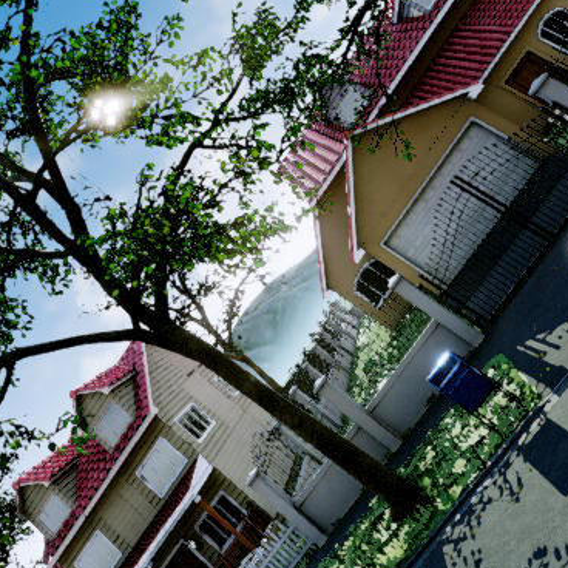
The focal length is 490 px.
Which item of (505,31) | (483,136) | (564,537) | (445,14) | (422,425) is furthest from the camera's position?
(445,14)

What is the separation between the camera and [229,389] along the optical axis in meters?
25.7

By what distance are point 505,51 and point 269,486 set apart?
17.8 m

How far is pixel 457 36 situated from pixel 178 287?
931 inches

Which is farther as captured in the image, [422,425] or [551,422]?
[422,425]

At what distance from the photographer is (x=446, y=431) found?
37.8 ft

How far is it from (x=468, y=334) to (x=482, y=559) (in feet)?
19.4

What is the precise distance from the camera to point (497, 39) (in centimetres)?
1915

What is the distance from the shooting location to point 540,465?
808 cm

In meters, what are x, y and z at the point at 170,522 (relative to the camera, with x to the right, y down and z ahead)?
(-4.06, 8.02, 18.26)

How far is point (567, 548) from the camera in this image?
666 centimetres

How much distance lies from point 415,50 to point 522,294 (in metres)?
13.5

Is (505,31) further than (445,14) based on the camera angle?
No

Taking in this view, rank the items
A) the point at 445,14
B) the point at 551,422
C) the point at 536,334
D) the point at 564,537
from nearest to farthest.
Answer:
the point at 564,537
the point at 551,422
the point at 536,334
the point at 445,14

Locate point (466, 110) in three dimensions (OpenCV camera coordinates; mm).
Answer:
(5915, -5787, 16189)

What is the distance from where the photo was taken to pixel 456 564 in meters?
8.56

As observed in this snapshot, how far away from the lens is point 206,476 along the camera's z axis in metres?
19.2

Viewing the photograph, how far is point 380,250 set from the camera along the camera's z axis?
17.4m

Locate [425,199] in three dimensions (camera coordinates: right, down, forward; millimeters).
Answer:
(4660, -2965, 16983)

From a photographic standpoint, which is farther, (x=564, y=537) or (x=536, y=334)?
(x=536, y=334)

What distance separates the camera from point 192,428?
21028 millimetres

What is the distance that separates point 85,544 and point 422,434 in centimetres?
1602

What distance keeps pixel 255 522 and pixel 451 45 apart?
2069 centimetres
